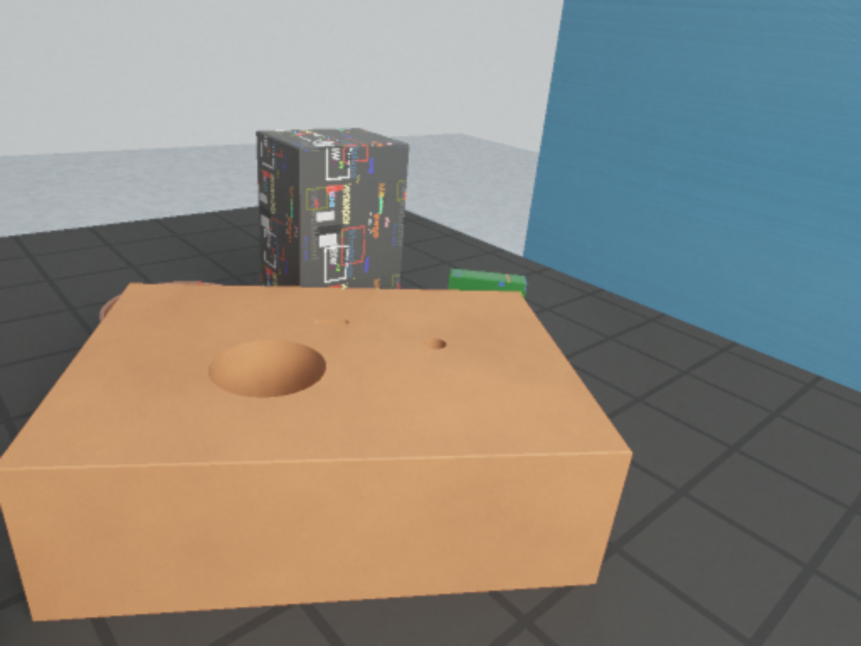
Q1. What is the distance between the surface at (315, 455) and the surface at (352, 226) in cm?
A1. 16.9

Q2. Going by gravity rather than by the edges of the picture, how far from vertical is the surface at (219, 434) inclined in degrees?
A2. 90

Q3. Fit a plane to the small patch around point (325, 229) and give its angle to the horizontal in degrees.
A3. 90

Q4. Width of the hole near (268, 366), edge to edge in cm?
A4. 4.3

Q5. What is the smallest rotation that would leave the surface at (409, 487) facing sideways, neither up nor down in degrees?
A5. 0

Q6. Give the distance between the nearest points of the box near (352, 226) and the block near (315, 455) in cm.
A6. 2.2

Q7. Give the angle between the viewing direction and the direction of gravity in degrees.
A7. 64

